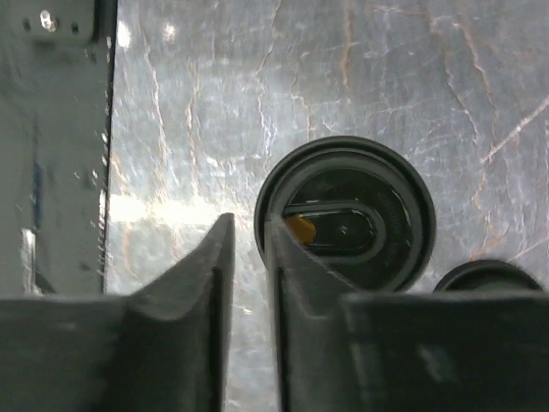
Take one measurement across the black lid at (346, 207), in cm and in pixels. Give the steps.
Actual size: about 8.5 cm
Edges: (265, 184), (434, 233)
Apparent size = sqrt((434 - 265)^2 + (233 - 184)^2) = 176 px
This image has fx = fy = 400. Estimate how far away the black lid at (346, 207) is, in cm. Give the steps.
Distance from the camera = focal length * actual size / apparent size = 400 * 8.5 / 176 = 19.3 cm
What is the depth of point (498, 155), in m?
0.296
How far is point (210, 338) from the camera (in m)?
0.096
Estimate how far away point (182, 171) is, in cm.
32.2
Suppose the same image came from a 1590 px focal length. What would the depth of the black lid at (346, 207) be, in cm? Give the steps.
Distance from the camera = focal length * actual size / apparent size = 1590 * 8.5 / 176 = 76.8 cm
